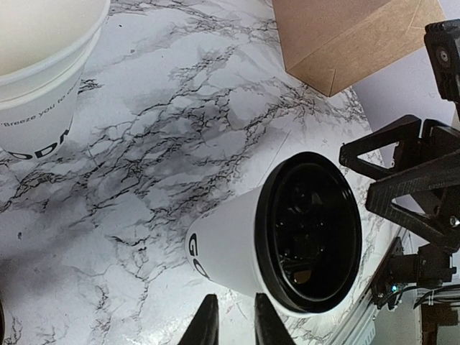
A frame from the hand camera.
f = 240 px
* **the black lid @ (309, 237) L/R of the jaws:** Right.
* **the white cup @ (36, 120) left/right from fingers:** Left by 9.4 cm.
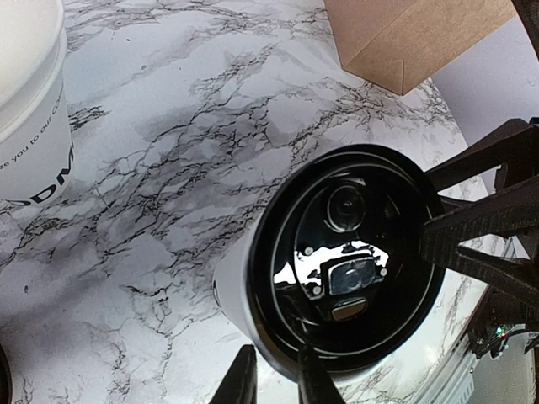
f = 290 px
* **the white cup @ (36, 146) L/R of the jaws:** Left.
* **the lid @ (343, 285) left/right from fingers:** Right by 2.7 cm.
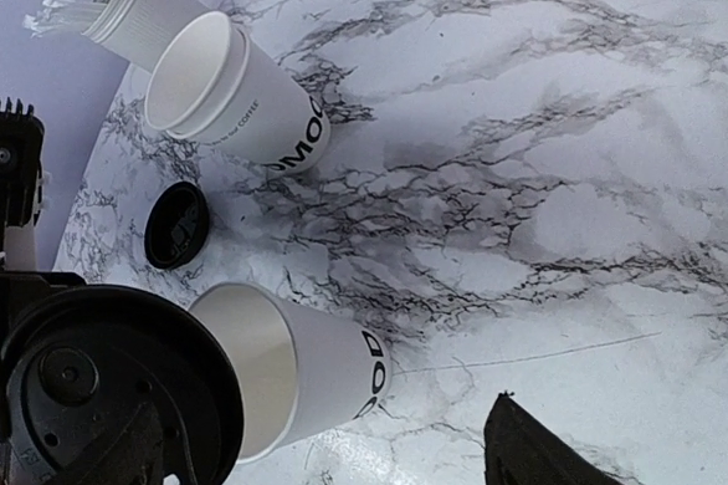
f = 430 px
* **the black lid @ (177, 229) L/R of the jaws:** Left.
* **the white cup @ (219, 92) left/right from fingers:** Left by 5.9 cm.
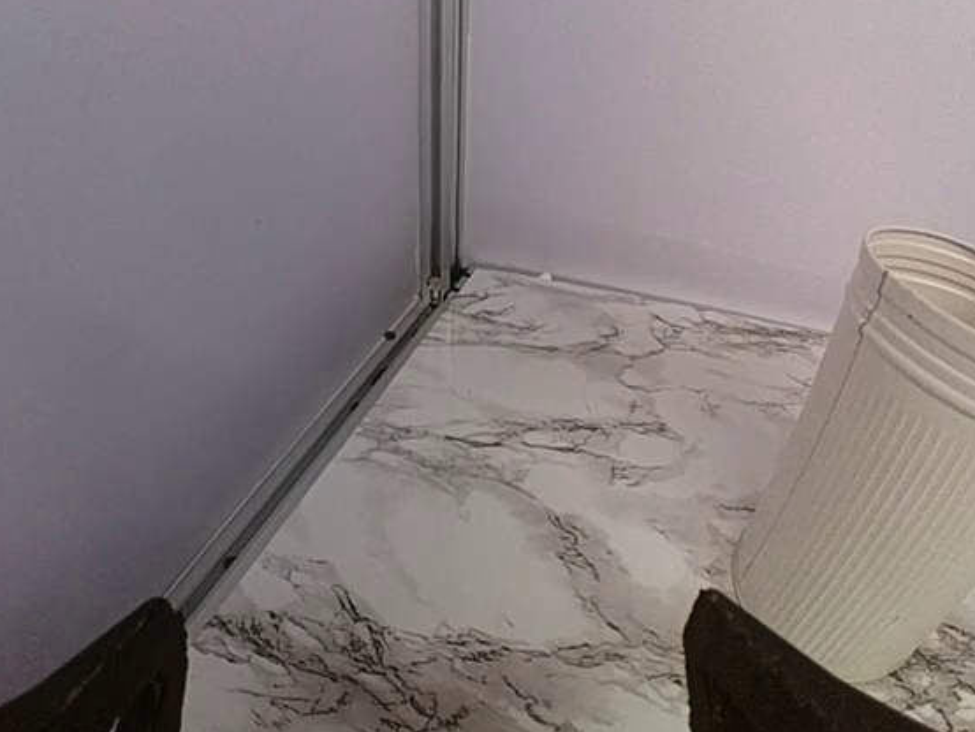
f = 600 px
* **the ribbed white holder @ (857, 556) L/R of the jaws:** Right.
